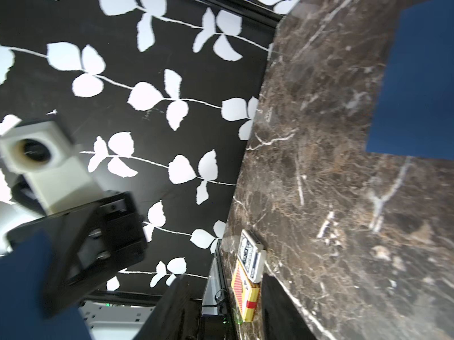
<question>Question for the scene: gripper goes 60 mm ahead in its facing direction — is the blue paper at 441,55 still beyond it? (yes/no)</question>
<answer>Yes</answer>
<question>Please tell me how far I should go up or down in the gripper's frame to center on the blue paper at 441,55.</question>
<answer>Up by 99 mm</answer>
<question>Which way to the blue paper at 441,55 from the tool tip, left or right?</question>
<answer>Right</answer>
